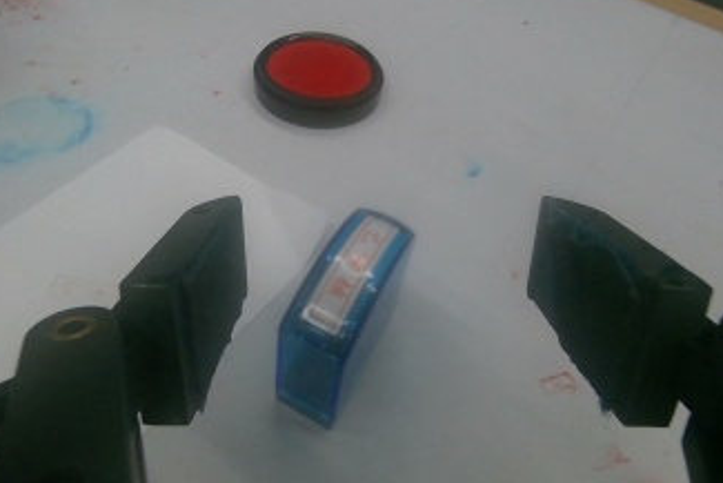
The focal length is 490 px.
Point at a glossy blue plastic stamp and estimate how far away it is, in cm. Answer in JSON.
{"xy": [332, 319], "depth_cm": 11.9}
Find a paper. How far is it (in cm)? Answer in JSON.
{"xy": [47, 265], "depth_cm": 18.1}
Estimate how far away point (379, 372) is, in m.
0.169
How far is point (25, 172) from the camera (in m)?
0.208
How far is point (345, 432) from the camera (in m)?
0.156
